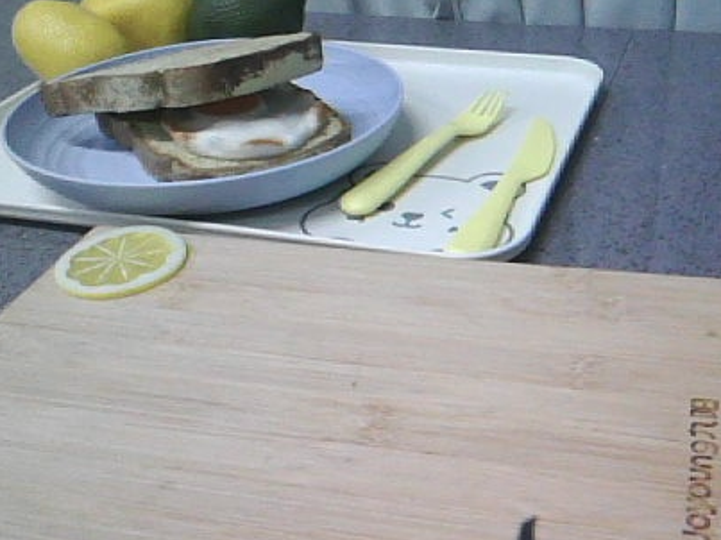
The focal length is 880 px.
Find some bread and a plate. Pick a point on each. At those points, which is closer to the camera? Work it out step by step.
Bread: pixel (237, 67), depth: about 45.0 cm
Plate: pixel (65, 152), depth: about 50.9 cm
Compare the depths: 45.0 < 50.9
Answer: bread
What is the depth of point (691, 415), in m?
0.322
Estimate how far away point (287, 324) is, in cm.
37.4
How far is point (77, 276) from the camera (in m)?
0.399
